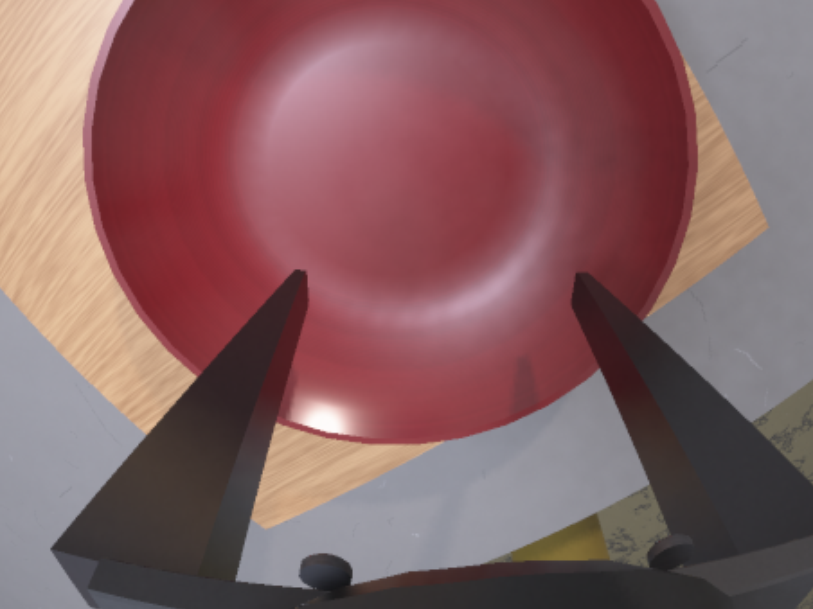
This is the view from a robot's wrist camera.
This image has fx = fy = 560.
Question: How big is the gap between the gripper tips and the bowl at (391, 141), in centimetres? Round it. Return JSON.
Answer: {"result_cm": 5}

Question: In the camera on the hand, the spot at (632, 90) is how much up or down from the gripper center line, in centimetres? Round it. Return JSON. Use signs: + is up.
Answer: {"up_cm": 5}

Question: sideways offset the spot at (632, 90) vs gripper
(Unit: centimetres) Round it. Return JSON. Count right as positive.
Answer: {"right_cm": 5}

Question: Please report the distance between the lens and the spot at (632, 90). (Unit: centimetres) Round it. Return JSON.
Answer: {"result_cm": 14}

